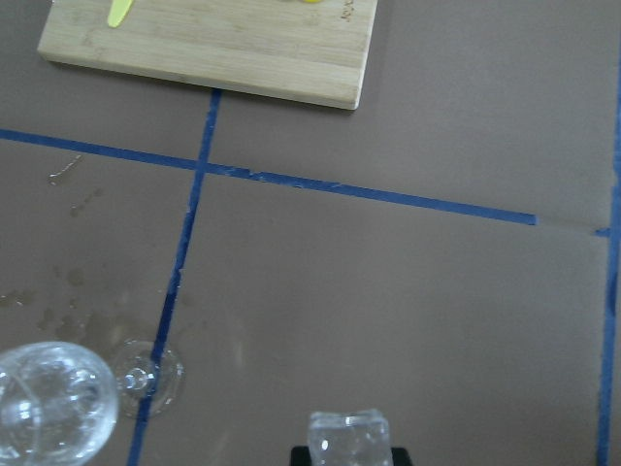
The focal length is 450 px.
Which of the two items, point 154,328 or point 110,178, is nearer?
point 154,328

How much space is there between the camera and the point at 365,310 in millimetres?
409

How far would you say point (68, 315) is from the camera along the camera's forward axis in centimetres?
41.8

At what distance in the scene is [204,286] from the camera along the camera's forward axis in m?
0.418

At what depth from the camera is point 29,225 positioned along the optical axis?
17.19 inches

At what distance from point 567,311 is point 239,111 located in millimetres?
361

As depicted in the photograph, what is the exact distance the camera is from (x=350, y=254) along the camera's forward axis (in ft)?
1.374

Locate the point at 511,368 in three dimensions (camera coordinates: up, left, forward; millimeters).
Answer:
(-120, -176, 394)

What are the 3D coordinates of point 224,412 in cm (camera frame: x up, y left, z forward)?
(-16.0, 7.7, 39.6)

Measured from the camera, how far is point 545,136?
0.432m

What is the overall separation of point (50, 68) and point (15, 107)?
2.14 inches

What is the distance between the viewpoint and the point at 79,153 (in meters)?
0.449

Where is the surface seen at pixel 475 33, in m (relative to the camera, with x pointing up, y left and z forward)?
(0.202, -0.167, 0.456)

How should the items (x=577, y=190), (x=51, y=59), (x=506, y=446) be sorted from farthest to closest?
(x=51, y=59)
(x=577, y=190)
(x=506, y=446)

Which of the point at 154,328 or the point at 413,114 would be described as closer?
the point at 154,328

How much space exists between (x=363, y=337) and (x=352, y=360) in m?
0.023

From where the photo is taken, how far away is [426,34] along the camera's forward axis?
45.8 cm

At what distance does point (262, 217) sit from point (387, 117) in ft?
0.517

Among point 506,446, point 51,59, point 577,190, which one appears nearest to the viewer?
point 506,446

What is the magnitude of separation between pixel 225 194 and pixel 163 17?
0.194 m

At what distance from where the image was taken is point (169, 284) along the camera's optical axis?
420 mm

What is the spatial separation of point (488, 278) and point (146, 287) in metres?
0.317
